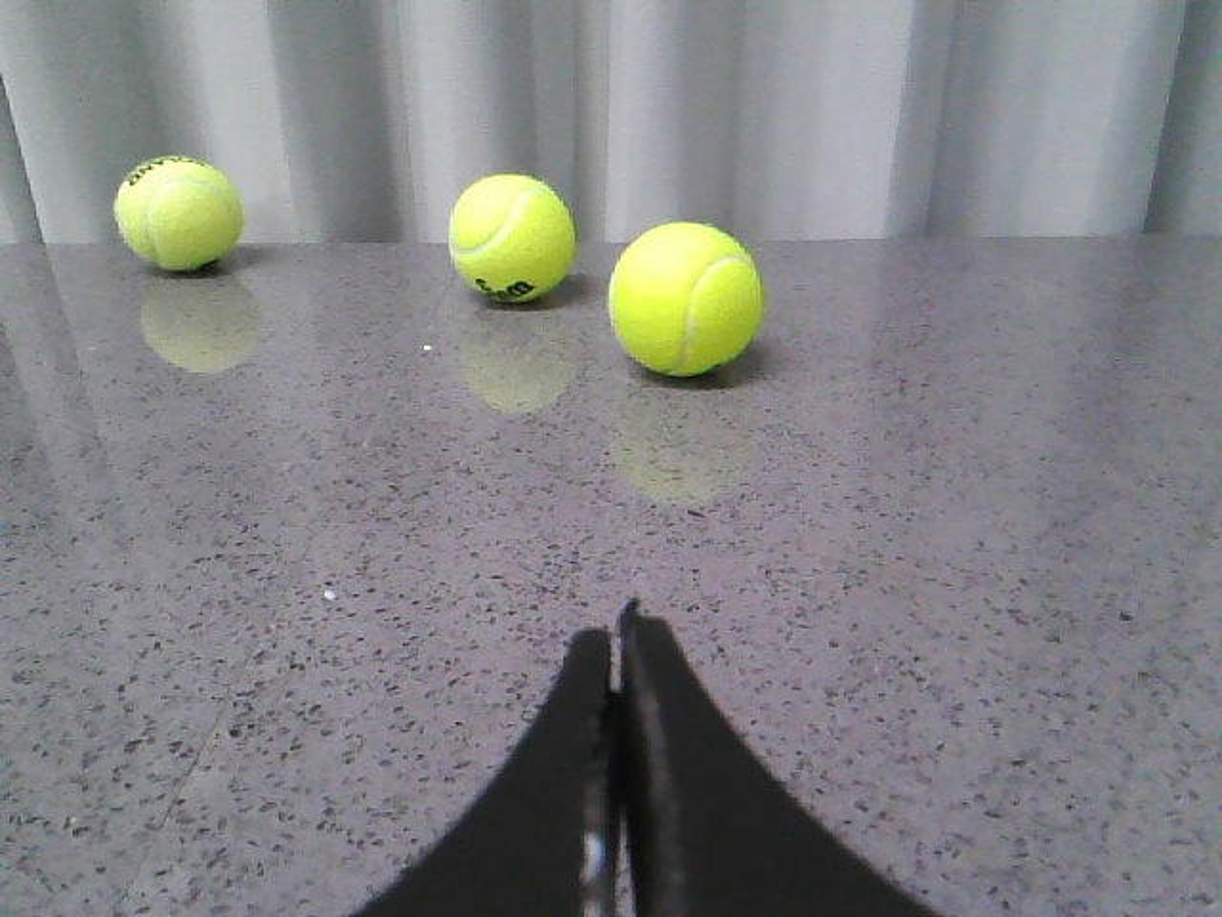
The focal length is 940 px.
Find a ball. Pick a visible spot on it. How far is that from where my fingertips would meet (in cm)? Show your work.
Where the fingertips would meet: at (629, 694), depth ≈ 11.7 cm
Ball: at (684, 295), depth ≈ 38.1 cm
Forward = object depth − fingertip depth = 38.1 − 11.7 = 26.4 cm
Right of the fingertips ≈ 2.9 cm
Down from the fingertips ≈ -8.9 cm
Straight-line distance = √(forward² + right² + down²) = √(26.4² + 2.9² + (-8.9)²) = 28.0 cm
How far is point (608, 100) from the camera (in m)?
0.623
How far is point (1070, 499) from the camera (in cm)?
32.2
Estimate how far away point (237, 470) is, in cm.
34.0
